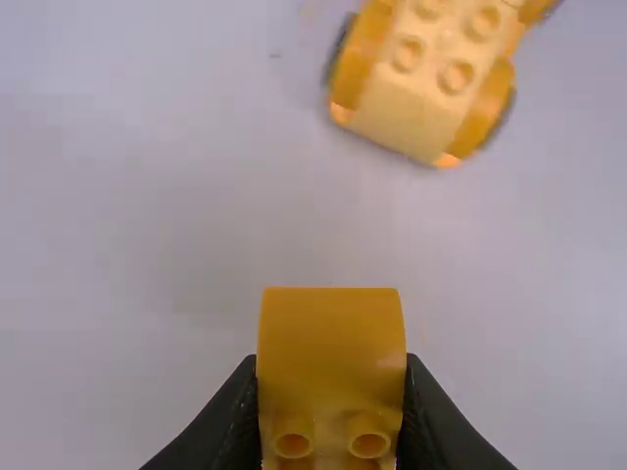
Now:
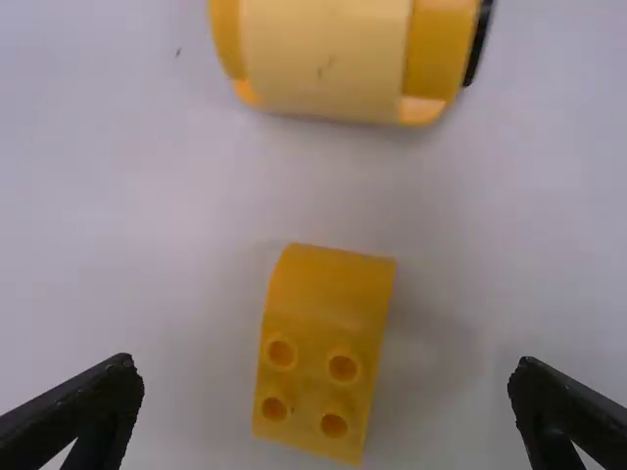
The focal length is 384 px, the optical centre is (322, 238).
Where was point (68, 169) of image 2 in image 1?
[129, 127]
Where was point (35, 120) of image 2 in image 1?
[107, 79]
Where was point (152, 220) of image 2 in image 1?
[198, 185]
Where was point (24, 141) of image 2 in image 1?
[90, 93]
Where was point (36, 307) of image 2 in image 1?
[67, 237]
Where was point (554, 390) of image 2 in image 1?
on the gripper
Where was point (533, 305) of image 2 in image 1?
[460, 293]
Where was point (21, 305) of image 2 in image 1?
[51, 232]
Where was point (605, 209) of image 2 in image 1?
[513, 240]
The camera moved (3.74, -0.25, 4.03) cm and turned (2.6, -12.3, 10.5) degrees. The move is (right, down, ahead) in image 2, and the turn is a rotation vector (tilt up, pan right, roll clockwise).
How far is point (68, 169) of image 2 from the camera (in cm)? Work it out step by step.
In image 1: (129, 127)
Lens distortion: small
Without the rotation = (129, 127) rotated by (-2.6, 12.3, -10.5) degrees = (211, 180)
Disparity in x = 211 - 68 = 143 px
Pixels from centre = 211 - 322 = -111 px
Depth = (focal length * move right - pixels from centre * move ahead) / disparity = (384 * 3.74 - (-111) * 4.03) / 143 = (1436.16 - (-447.33)) / 143 = 1883.49 / 143 = 13.2 cm
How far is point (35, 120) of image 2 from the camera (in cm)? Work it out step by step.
In image 1: (107, 79)
Lens distortion: small
Without the rotation = (107, 79) rotated by (-2.6, 12.3, -10.5) degrees = (187, 143)
Disparity in x = 187 - 35 = 152 px
Pixels from centre = 187 - 322 = -135 px
Depth = (focal length * move right - pixels from centre * move ahead) / disparity = (384 * 3.74 - (-135) * 4.03) / 152 = (1436.16 - (-544.05)) / 152 = 1980.21 / 152 = 13.0 cm
